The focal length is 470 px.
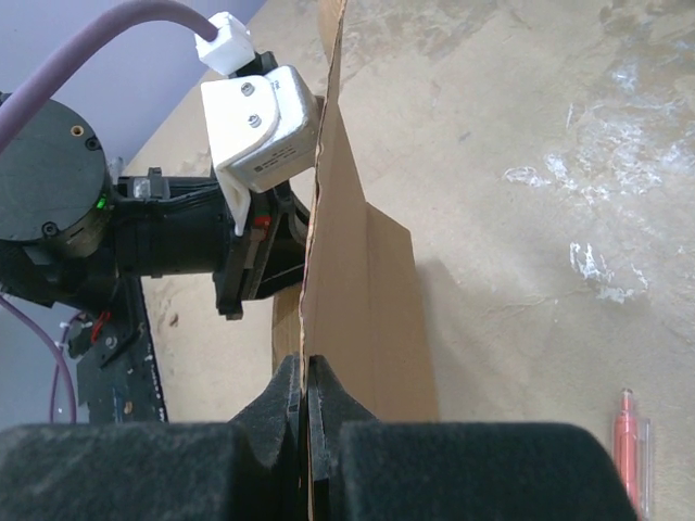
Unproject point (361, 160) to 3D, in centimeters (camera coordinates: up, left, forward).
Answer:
(9.1, -1.2, 43.2)

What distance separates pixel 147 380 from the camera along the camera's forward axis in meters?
0.48

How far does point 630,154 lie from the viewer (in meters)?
0.30

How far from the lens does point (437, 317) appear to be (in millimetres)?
327

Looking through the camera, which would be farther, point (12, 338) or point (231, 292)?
point (12, 338)

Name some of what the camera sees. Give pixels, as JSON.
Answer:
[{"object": "upright cardboard sheet", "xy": [364, 293]}]

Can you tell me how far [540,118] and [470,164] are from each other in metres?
0.06

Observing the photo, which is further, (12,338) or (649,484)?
(12,338)

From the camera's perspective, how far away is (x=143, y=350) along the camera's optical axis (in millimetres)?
503

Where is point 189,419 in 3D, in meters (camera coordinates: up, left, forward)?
(-0.150, 0.149, 0.433)

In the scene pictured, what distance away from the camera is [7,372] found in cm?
68.7

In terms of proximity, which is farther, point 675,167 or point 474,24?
point 474,24

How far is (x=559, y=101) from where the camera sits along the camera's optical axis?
0.34 metres

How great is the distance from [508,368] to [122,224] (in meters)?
0.23

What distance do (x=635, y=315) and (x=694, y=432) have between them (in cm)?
6.1

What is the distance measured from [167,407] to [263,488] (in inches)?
17.77

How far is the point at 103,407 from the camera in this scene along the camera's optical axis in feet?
1.64

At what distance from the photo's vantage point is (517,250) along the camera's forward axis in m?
0.31
